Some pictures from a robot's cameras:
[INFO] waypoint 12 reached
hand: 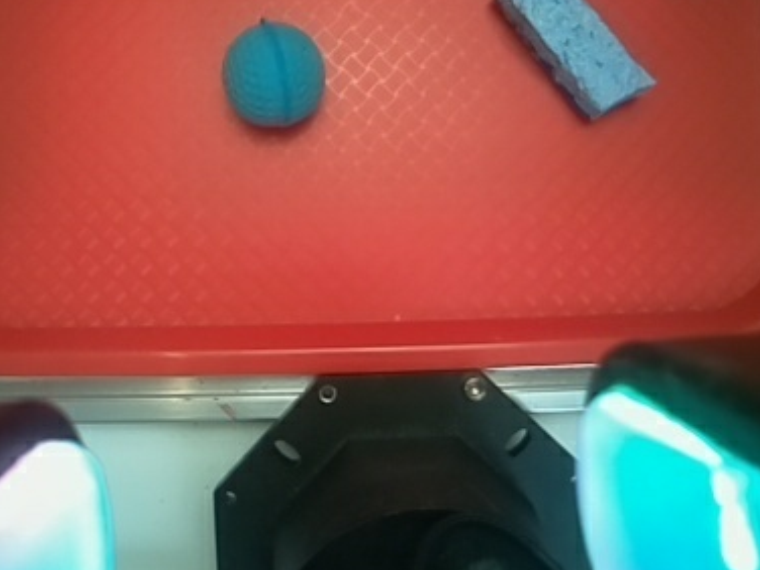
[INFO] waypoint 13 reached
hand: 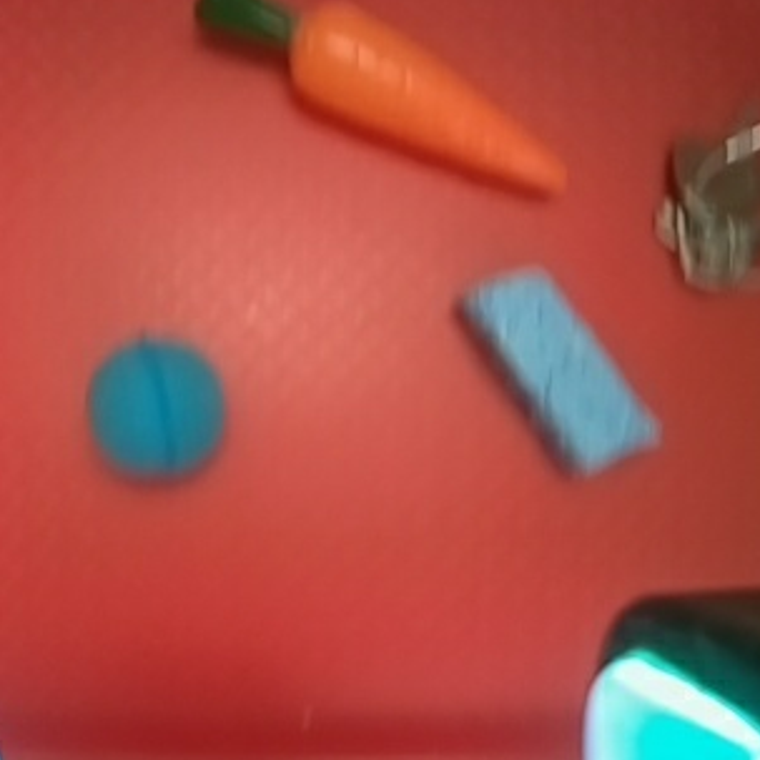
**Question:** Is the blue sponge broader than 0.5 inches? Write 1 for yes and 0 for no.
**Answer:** 1

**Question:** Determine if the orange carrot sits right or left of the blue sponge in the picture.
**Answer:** Left.

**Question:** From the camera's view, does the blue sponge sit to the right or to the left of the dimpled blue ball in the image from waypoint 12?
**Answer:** Right.

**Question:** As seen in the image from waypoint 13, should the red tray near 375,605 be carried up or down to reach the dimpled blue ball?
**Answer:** Up.

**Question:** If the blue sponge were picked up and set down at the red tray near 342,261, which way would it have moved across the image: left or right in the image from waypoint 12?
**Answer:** Left.

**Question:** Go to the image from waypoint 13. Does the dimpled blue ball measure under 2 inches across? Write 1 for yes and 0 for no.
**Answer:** 1

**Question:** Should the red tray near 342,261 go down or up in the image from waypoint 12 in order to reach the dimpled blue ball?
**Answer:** Up.

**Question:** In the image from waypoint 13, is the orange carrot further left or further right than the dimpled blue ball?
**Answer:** Right.

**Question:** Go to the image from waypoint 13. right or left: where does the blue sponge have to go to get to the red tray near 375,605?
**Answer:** Left.

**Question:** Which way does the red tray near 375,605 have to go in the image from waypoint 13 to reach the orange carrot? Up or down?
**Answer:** Up.

